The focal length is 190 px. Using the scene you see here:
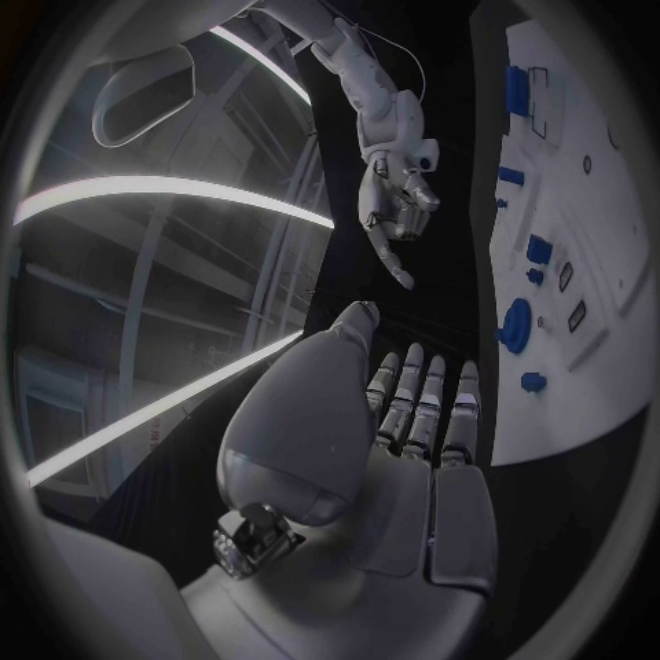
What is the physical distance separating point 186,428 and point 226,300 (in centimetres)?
169.0

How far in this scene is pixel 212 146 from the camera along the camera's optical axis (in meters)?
1.570

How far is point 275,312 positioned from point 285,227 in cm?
104.0

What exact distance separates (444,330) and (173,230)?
2.511 m

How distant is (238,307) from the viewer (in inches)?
89.56

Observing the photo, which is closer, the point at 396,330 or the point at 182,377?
the point at 396,330

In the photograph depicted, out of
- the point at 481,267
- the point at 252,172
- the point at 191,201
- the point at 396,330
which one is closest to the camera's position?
the point at 481,267

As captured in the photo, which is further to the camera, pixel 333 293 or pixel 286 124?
pixel 286 124

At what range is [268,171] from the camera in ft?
7.592

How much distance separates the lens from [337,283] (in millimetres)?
1467

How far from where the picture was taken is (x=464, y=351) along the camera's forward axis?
0.879 meters

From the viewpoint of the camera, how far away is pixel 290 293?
277.9cm

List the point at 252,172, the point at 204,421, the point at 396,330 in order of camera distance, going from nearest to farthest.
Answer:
the point at 204,421 < the point at 396,330 < the point at 252,172

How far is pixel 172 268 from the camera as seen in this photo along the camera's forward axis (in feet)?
4.908

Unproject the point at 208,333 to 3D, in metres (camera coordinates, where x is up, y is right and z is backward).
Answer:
(-0.024, -1.547, -2.045)

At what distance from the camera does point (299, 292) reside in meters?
2.927

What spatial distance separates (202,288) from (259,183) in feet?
4.611

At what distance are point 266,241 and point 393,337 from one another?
7.045 feet

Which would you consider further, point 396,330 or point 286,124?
point 286,124

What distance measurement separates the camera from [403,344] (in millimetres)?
1035

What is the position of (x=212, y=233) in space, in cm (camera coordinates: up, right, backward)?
(91.4, -140.2, -182.1)

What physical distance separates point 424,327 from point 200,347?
243.7 centimetres

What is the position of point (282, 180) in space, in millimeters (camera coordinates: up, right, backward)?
(1889, -789, -2546)
